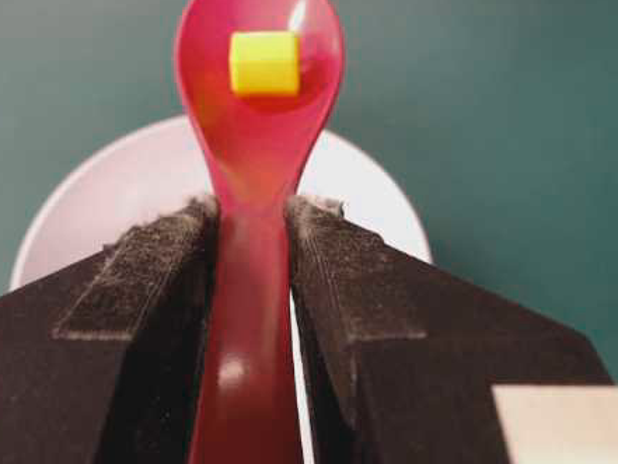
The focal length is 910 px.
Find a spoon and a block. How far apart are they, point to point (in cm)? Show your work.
Spoon: at (255, 103), depth: about 17.6 cm
Block: at (266, 63), depth: about 17.7 cm
Difference across the image: about 0.8 cm
Depth difference = 17.7 - 17.6 = 0.1 cm
Distance = sqrt(difference across the image^2 + depth difference^2) = sqrt(0.8^2 + 0.1^2) = 0.8 cm
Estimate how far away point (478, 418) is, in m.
0.078
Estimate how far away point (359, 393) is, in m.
0.088
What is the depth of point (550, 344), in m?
0.088
